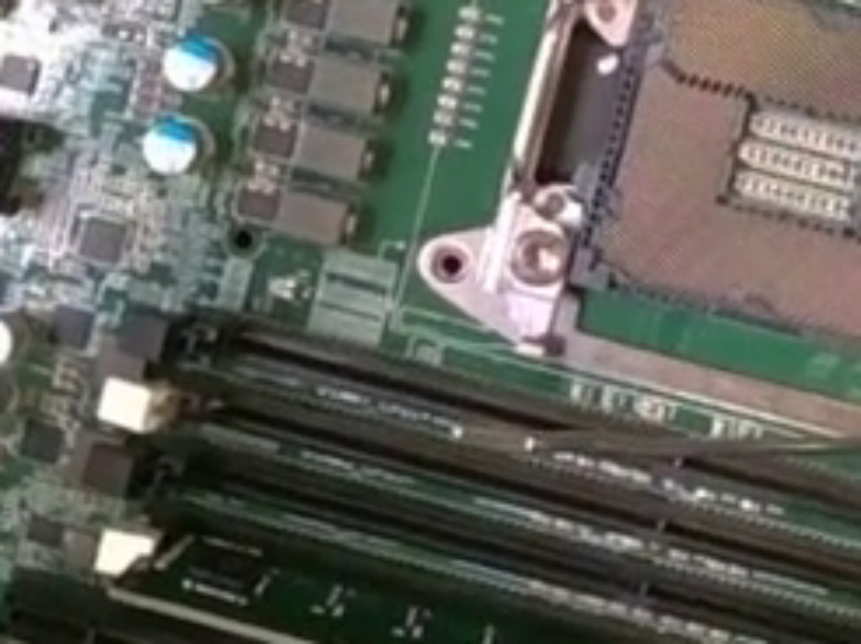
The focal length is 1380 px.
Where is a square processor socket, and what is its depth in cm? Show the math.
Location: (803, 176)
Opposite edges: (766, 325), (841, 4)
Size in the image = √((841 − 766)² + (325 − 4)²) = 330 px
Actual size ≈ 4.9 cm
Distance from the camera = focal length × actual size / size in the image = 1380 × 4.9 / 330 = 20.5 cm
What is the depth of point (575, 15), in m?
0.210
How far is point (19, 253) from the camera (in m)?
0.218
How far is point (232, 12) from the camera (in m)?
0.214
